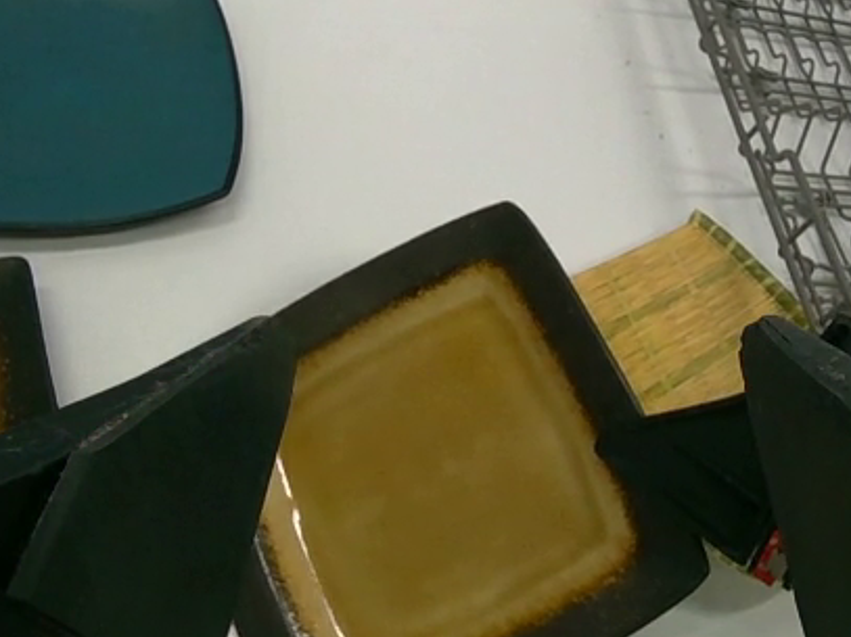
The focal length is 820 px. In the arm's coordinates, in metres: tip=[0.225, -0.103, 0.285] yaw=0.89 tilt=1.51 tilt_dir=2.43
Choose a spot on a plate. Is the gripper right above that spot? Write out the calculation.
Plate: pixel (57, 99)
Going straight down, the gripper lands at: (348, 593)
Offset right in the image ~ -0.184 m
Offset up in the image ~ 0.240 m
Image right, in the arm's axes = (cos(yaw), sin(yaw)) = (cos(0.89), sin(0.89)) = (0.629, 0.777)
Image up, in the arm's axes = (-sin(yaw), cos(yaw)) = (-0.777, 0.629)
Move = offset right * image right + offset up * image up = -0.184 * (0.629, 0.777) + 0.240 * (-0.777, 0.629) = (-0.302, 0.008) m
New position = tip + move = (0.225, -0.103) + (-0.302, 0.008) = (-0.077, -0.095) m
Length of the move = sqrt((-0.302)**2 + 0.008**2) = 0.302 m
Lined up (within 0.02 m)? 0.302 >= 0.02, so no
